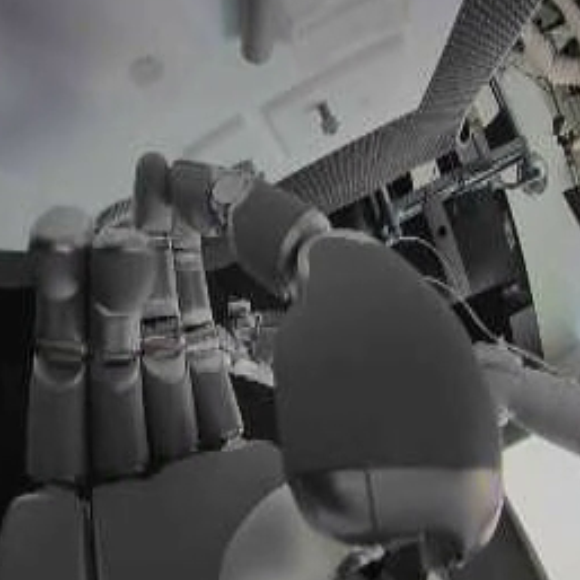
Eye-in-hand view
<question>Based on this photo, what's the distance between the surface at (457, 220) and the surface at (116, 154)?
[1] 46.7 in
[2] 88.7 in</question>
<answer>1</answer>
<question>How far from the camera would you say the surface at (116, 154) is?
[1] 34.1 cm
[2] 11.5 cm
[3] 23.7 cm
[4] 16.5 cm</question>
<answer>4</answer>
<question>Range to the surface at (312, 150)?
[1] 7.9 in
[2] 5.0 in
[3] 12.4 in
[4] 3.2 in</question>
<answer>3</answer>
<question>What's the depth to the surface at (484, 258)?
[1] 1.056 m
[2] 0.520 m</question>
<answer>1</answer>
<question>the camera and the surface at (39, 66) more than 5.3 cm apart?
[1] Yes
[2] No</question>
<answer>1</answer>
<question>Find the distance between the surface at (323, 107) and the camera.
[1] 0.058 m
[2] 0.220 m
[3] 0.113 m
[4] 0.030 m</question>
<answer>2</answer>
